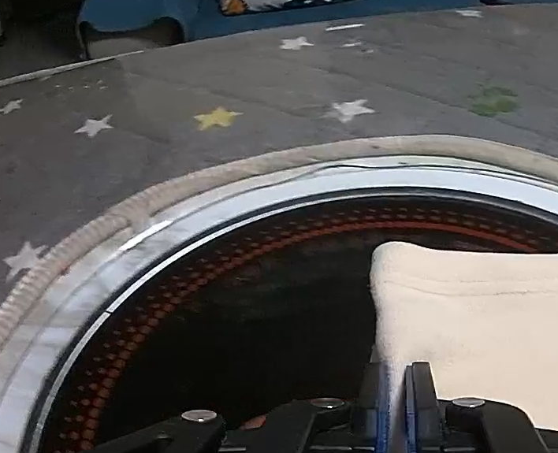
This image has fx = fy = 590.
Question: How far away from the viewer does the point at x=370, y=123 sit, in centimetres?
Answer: 29.5 cm

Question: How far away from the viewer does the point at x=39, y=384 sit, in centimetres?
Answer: 19.7 cm

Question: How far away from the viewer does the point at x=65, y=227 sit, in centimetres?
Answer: 26.7 cm

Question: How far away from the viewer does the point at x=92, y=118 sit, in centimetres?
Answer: 35.7 cm

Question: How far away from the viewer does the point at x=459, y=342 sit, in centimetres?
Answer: 17.1 cm

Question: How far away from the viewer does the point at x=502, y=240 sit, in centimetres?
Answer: 21.4 cm

